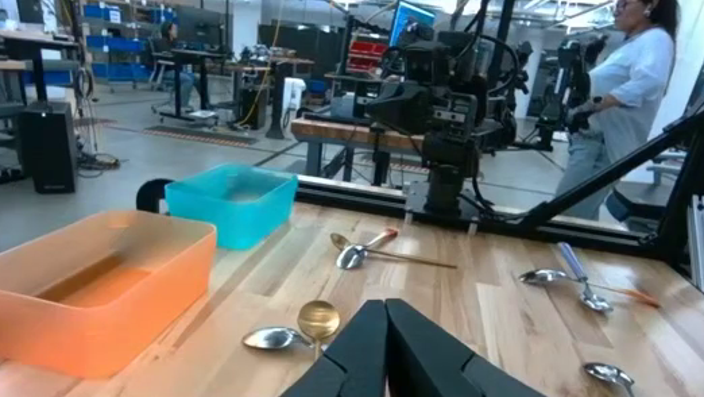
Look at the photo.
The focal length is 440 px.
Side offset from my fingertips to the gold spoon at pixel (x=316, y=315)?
Left 4.2cm.

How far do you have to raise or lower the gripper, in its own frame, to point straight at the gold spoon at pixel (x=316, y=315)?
Down 15.5cm.

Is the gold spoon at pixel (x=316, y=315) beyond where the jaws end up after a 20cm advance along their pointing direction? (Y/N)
Y.

